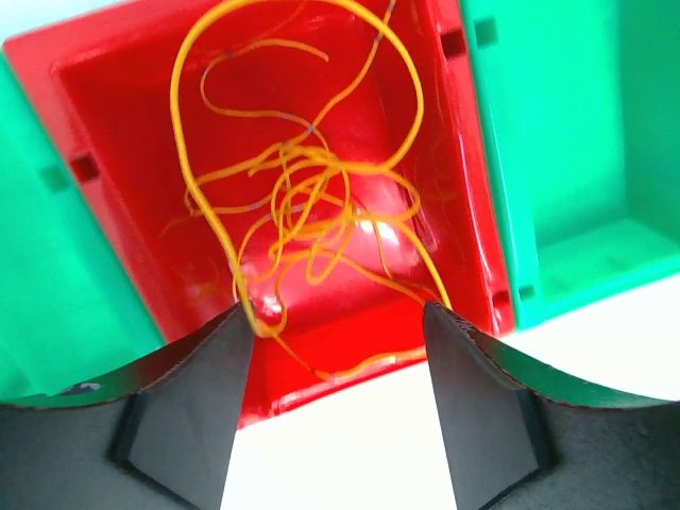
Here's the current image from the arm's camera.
Q: Please check if the fingers are aligned to the green tray near (577, 77) within 5 cm.
A: Nope
Q: Measure the sideways offset of the red tray near (92, 71) from the jaws. I need it in cm.
A: Left: 6.8 cm
Q: What forward distance along the tool axis separates the fingertips from the green tray near (577, 77)? I need it in cm.
A: Approx. 11.7 cm
Q: With 1.3 cm more along my pointing direction, would I still be short of the red tray near (92, 71)?
A: Yep
